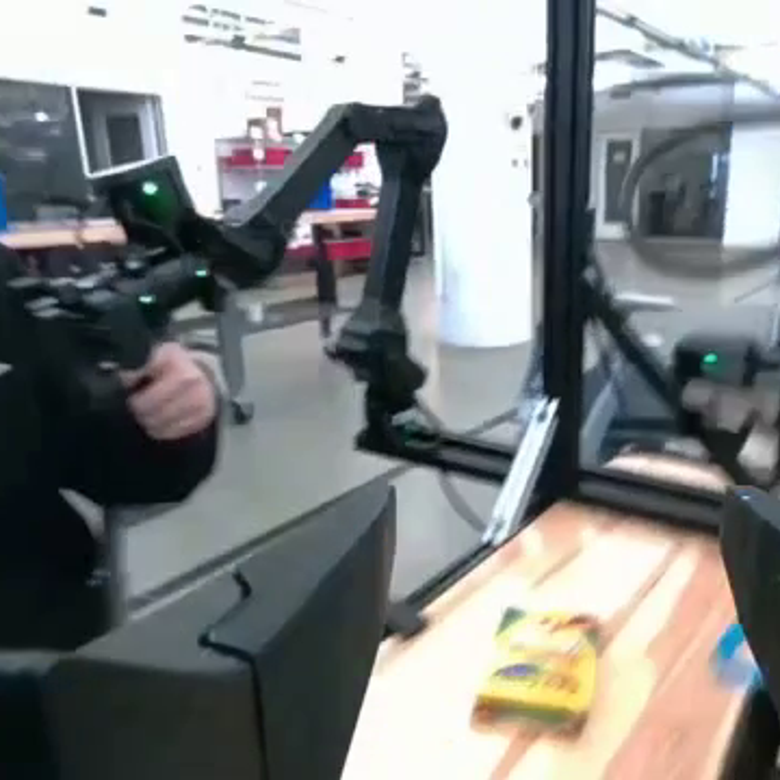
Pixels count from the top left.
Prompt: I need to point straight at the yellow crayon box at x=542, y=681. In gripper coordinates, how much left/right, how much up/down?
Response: 2.2 cm right, then 27.9 cm down.

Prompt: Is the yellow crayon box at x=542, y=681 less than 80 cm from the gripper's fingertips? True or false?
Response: True.

